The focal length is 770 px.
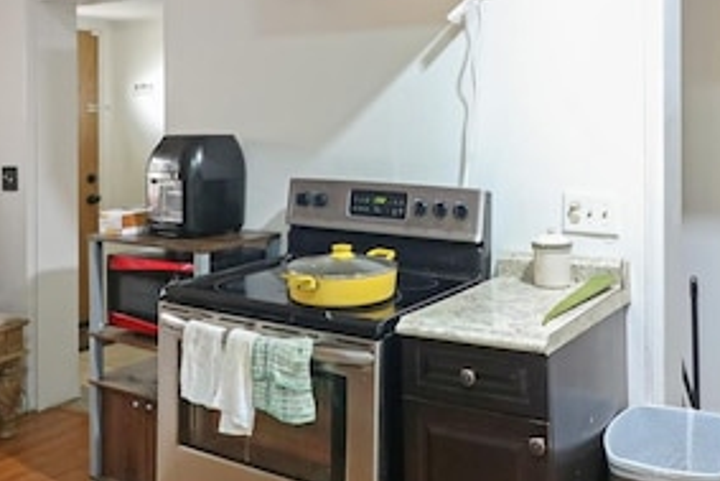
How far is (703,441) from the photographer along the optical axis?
2.02 meters

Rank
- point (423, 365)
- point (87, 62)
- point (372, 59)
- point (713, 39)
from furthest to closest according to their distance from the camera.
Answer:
point (87, 62) → point (713, 39) → point (372, 59) → point (423, 365)

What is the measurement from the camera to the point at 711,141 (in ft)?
10.5

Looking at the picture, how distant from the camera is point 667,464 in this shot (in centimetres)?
193

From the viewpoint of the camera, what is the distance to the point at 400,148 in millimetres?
2573

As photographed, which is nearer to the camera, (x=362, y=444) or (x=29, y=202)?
(x=362, y=444)

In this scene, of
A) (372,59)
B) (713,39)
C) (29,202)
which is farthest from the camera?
(29,202)

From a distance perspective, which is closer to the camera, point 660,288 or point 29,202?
point 660,288

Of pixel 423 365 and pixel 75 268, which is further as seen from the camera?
pixel 75 268

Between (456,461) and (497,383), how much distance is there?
223 mm

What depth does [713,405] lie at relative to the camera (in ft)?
11.0

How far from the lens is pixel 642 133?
2.05m

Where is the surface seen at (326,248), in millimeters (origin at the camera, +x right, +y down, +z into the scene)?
(-99, 14, 2566)

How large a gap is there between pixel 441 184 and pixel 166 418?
3.47ft

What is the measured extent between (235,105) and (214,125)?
0.13 metres

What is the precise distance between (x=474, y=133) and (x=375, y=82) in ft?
1.42

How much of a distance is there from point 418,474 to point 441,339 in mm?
333

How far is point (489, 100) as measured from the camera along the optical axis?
2324 mm

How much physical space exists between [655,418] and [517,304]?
532mm

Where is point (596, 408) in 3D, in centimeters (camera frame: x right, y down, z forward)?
(60, 41, 197)

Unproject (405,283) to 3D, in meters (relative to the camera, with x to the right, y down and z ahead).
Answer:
(0.14, 0.11, 2.24)

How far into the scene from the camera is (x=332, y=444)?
1.96m

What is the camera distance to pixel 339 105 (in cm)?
270
